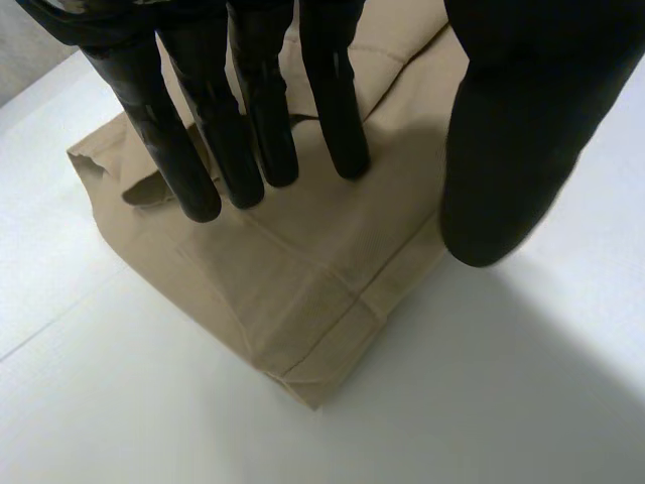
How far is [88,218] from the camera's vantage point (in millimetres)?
254

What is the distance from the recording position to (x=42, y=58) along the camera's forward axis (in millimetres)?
571

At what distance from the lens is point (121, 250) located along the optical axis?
0.729 ft

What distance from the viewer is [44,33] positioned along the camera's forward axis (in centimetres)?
55.6

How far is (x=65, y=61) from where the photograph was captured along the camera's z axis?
1.887 ft

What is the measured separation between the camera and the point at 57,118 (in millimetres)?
396

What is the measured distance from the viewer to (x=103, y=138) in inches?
9.89

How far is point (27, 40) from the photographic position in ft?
1.814
